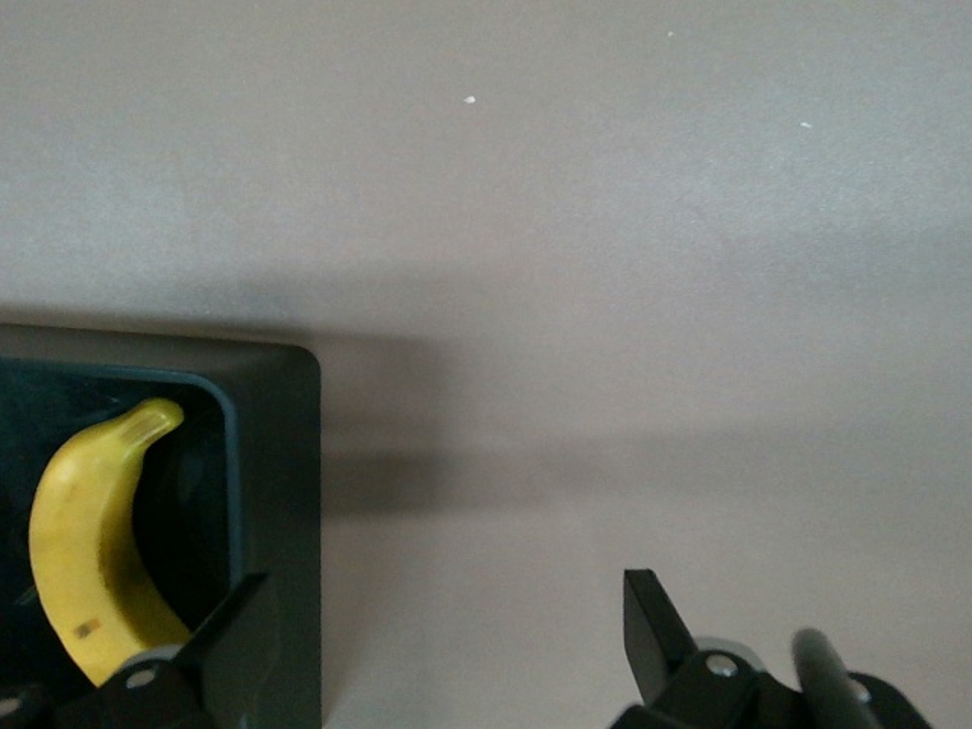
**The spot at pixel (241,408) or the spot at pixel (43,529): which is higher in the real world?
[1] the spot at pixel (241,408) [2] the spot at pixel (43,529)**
1

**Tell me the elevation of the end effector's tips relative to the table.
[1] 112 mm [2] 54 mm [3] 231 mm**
1

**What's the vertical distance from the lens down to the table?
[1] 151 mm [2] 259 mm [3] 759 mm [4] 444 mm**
2

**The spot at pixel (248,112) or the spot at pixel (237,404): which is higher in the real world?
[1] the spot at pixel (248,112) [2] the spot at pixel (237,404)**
2

